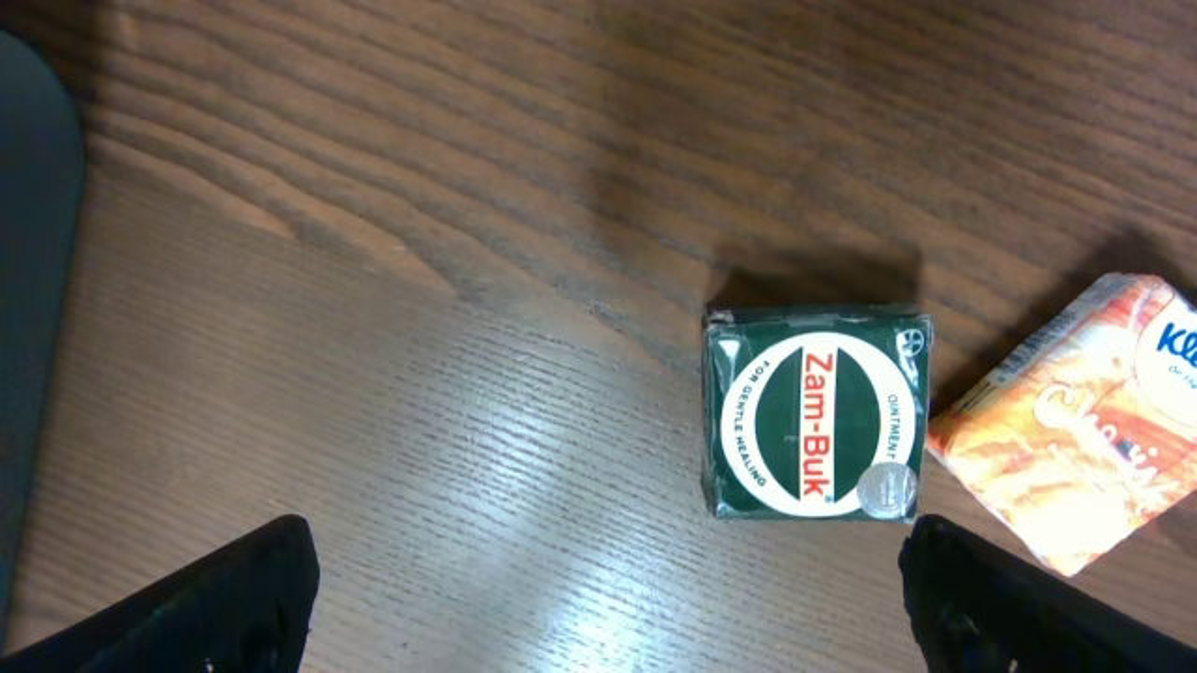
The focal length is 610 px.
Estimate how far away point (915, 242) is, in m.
0.19
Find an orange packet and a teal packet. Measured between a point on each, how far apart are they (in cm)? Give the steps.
Orange packet: pixel (1067, 440), depth ≈ 16.6 cm
Teal packet: pixel (812, 367), depth ≈ 17.3 cm
Offset in the image plane ≈ 7.1 cm
Depth offset = 17.3 - 16.6 = 0.7 cm
Total distance = √(offset in the image plane² + depth offset²) = √(7.1² + 0.7²) = 7.1 cm
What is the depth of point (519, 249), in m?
0.20
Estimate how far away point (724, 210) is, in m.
0.19
